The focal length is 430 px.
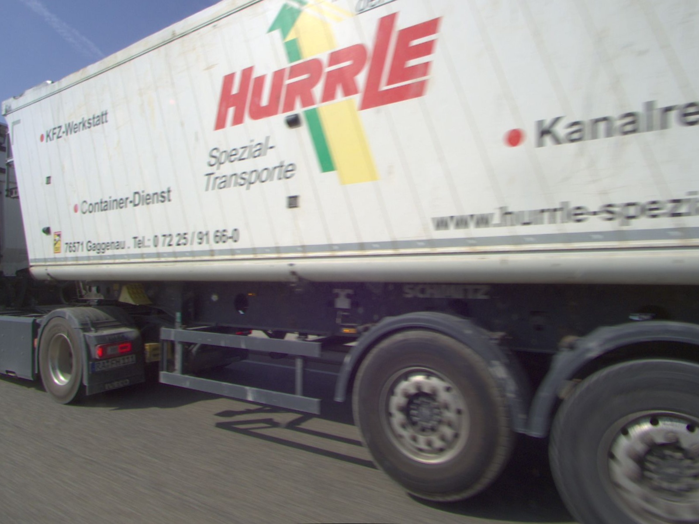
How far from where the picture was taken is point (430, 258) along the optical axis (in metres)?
3.11

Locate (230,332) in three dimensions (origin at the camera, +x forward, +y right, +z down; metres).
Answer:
(4.17, -1.16, 0.66)

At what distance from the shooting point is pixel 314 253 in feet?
10.3

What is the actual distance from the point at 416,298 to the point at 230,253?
62.4 inches

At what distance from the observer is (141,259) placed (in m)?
4.28

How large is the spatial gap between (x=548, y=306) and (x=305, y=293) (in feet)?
6.23

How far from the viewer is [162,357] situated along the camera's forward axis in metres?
4.44

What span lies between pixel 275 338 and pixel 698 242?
3.17m

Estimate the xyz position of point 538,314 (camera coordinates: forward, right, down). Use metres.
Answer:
(3.01, 1.32, 0.36)

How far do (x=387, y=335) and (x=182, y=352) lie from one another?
2.49 m

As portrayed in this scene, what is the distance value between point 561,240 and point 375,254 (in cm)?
120

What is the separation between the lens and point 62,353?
5071 millimetres

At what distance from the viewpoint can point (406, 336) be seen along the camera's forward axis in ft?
10.5

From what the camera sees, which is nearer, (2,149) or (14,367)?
(14,367)

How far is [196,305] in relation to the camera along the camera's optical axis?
183 inches

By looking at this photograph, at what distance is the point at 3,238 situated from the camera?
622 centimetres

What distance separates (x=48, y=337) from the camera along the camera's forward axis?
5147 mm

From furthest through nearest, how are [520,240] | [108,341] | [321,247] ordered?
[108,341], [321,247], [520,240]

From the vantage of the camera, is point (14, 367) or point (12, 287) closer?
point (14, 367)

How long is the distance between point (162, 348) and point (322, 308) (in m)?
1.94

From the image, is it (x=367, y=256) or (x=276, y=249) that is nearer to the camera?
(x=367, y=256)

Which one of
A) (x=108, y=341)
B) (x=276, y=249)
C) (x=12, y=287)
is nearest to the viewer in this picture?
(x=276, y=249)

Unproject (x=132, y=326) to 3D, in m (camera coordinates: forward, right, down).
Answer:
(4.46, -2.27, 0.65)
